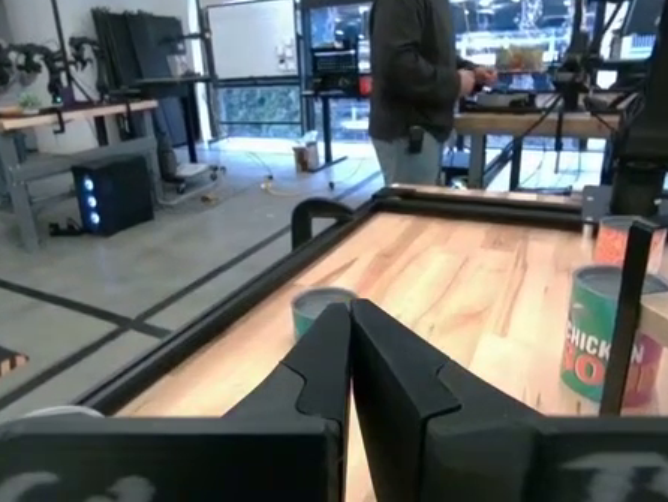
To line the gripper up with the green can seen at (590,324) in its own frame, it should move 196 mm to the right and 121 mm down.
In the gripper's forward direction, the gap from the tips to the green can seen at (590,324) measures 207 mm.
